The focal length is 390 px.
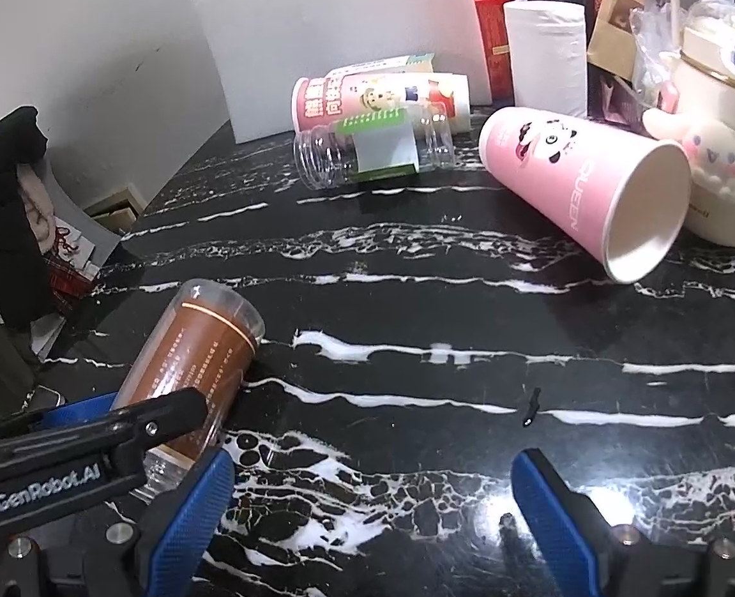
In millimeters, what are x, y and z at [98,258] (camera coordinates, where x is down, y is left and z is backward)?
(-127, 715, -869)

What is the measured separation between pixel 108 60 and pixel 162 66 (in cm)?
17.0

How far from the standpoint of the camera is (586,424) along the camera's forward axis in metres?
0.157

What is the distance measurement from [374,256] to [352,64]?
28.8 cm

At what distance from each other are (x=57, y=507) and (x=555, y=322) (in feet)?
0.768

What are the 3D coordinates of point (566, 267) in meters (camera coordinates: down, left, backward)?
(-0.022, -0.123, -0.222)

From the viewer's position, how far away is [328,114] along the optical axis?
343mm

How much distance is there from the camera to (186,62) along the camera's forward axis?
2.091 ft

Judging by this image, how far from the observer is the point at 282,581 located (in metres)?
0.143

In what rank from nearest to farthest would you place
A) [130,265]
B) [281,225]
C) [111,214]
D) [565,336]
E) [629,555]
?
[629,555] → [565,336] → [281,225] → [130,265] → [111,214]

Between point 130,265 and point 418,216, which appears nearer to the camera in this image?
point 418,216

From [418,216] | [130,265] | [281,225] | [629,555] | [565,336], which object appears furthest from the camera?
[130,265]

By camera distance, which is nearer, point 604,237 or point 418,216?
point 604,237

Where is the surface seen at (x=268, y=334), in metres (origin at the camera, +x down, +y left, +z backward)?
(0.023, 0.065, -0.250)

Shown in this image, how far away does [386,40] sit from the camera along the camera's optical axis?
0.378 metres

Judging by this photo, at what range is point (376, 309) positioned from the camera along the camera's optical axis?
0.786ft

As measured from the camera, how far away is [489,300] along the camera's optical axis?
0.221 meters

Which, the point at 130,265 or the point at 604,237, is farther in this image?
the point at 130,265

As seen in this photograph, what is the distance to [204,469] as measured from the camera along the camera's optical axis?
9.5 centimetres

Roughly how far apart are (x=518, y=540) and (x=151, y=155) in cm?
103.7

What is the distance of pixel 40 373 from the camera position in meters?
0.317

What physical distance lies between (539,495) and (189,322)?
7.02 inches

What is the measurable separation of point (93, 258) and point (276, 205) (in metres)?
0.805
